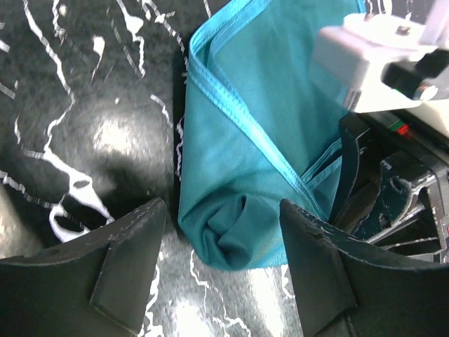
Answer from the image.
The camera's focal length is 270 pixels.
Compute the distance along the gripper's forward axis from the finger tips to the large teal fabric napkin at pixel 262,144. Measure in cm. 4.4
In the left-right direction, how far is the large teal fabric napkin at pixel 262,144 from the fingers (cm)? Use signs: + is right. 2.5
